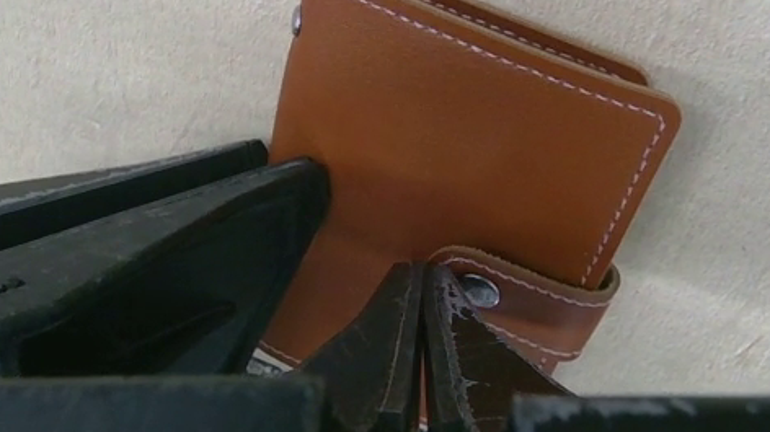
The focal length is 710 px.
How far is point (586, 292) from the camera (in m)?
0.148
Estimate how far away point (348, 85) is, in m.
0.148
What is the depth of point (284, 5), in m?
0.159
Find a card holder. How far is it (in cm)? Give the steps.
Pixel: (488, 134)
Opposite edges: (271, 146), (629, 217)
Apparent span = √((629 - 271)² + (217 - 146)²) = 365 px
Real span ≈ 8.0 cm
Distance from the camera = focal length · real span / apparent span = 710 · 8.0 / 365 = 15.6 cm
